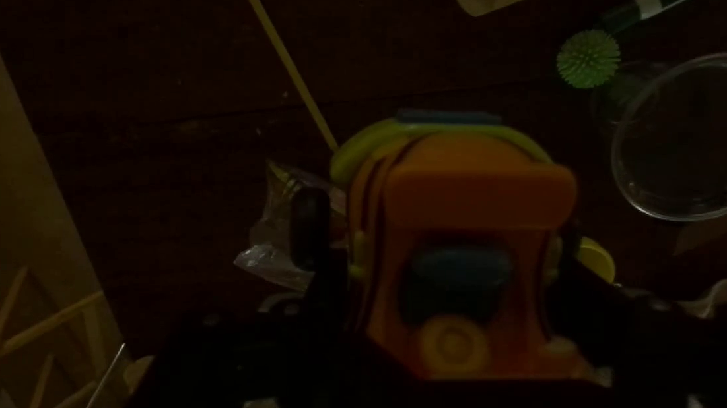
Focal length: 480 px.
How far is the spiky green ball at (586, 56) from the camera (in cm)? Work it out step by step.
Real size ≈ 4.0 cm
Endpoints: (575, 33), (601, 85)
Size in pixels = √((601 − 575)² + (85 − 33)²) = 58 px
Depth = focal length × real size / size in pixels = 480 × 4.0 / 58 = 33.1 cm
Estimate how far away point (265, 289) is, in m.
0.473
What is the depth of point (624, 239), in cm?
40.8
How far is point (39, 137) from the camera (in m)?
0.433
